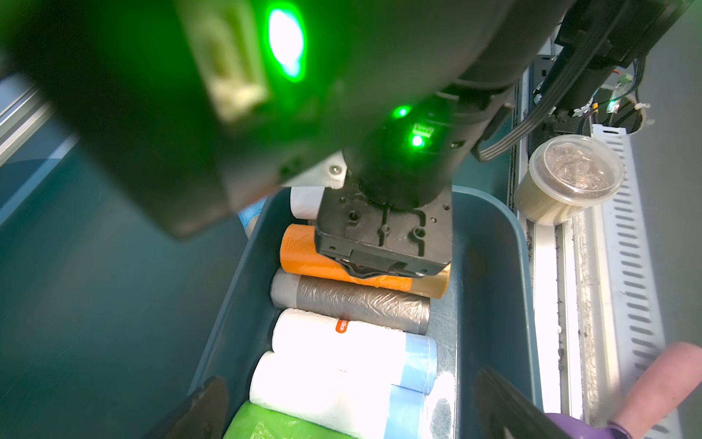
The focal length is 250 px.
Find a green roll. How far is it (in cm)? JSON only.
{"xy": [257, 423], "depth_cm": 19.9}
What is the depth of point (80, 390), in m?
0.260
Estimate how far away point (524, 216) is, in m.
0.298
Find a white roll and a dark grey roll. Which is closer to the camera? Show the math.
White roll: pixel (327, 397), depth ≈ 20.0 cm
Dark grey roll: pixel (384, 307), depth ≈ 22.6 cm
Comparison: 20.0 < 22.6
Closer: white roll
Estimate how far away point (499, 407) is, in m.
0.073
